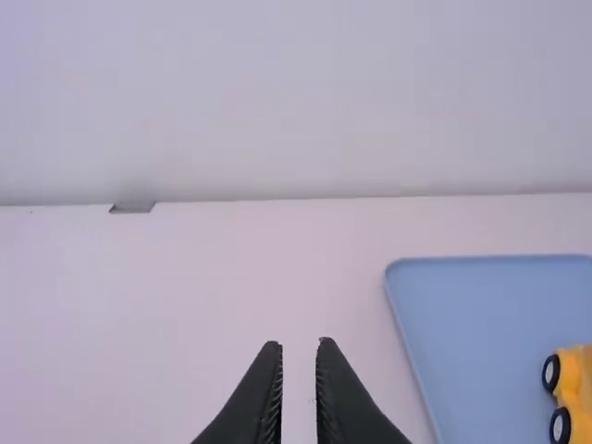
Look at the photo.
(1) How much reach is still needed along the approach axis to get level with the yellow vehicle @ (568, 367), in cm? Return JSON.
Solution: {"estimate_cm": 12.1}
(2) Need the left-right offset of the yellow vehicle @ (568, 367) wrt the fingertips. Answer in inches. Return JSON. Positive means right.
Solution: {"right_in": 7.7}
